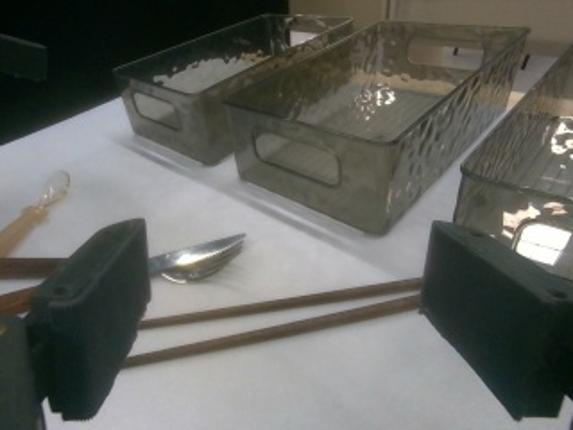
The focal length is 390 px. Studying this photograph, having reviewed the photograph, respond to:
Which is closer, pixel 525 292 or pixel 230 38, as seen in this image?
pixel 525 292

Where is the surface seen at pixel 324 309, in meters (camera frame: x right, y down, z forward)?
(0.023, 0.058, 0.242)

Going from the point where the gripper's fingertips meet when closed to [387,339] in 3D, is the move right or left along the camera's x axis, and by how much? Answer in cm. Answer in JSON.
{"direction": "right", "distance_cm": 5.8}

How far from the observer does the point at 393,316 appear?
23.4cm

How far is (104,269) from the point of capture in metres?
0.07

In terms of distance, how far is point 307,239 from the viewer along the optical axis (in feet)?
0.96

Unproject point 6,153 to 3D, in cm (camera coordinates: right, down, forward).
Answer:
(-34.7, -7.7, 44.9)

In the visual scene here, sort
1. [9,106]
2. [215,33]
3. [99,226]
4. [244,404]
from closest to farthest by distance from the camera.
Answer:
[244,404]
[99,226]
[215,33]
[9,106]

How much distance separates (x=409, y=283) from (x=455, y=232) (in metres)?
0.16

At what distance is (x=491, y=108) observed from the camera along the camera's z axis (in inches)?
15.07

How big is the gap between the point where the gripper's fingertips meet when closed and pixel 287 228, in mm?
191

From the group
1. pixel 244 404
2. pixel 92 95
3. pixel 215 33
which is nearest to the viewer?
pixel 244 404

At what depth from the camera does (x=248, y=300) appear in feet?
0.82

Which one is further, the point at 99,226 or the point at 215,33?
the point at 215,33

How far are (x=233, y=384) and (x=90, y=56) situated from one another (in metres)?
1.10

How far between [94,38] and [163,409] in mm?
1096

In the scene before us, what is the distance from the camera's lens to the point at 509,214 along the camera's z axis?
0.20 meters

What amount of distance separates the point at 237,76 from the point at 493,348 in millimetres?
336

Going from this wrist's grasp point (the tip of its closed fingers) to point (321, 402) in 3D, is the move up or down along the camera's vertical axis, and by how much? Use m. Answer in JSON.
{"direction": "down", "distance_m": 0.087}

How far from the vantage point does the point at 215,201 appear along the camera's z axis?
0.34 m

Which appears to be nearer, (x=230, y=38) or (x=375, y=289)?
(x=375, y=289)

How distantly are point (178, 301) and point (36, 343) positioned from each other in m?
0.20

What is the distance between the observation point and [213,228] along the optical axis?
0.31 meters

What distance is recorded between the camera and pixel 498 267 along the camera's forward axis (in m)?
0.08

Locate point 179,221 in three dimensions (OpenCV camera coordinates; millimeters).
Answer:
(-90, 5, 321)

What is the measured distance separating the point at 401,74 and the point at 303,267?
322 mm

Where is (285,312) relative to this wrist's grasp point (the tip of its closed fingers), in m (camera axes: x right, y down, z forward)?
(0.001, 0.054, 0.128)
